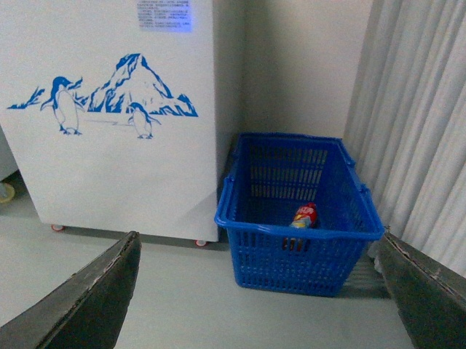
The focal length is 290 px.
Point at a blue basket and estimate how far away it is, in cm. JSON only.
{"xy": [292, 265], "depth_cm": 68.2}
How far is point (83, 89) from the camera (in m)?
0.613
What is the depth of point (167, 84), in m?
0.590
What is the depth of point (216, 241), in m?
0.823
